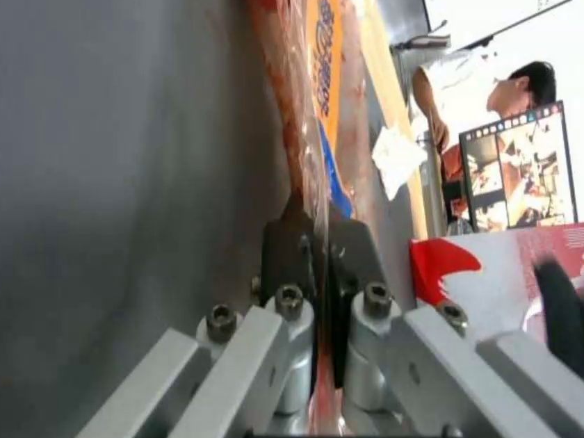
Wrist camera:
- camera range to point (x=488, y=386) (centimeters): 7
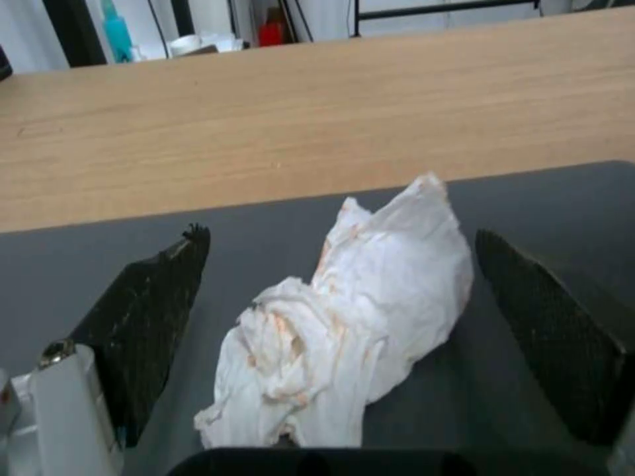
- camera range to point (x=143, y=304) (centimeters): 8
